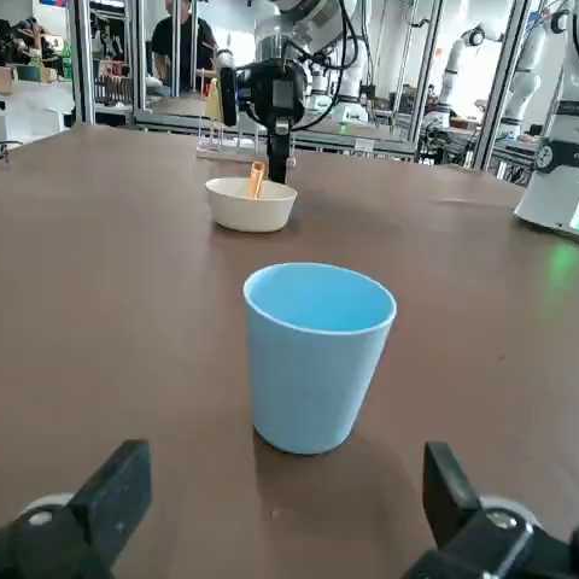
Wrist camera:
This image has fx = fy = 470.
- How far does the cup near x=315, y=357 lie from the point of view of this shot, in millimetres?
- 207 mm
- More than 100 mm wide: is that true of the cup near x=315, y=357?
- No
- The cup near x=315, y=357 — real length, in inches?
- 4.0 in
